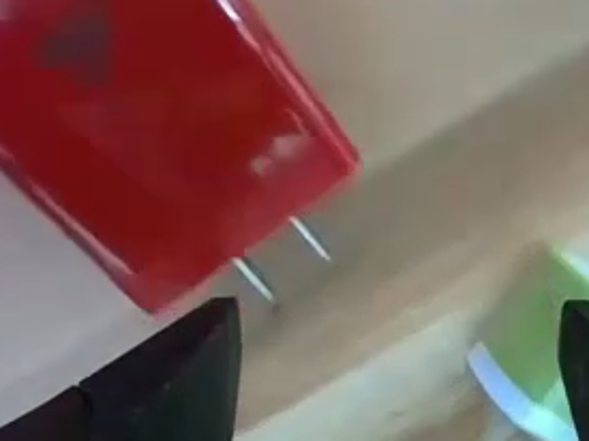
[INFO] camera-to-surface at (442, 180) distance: 149 mm
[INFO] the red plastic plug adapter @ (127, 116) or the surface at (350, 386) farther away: the surface at (350, 386)
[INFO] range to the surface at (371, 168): 144 mm
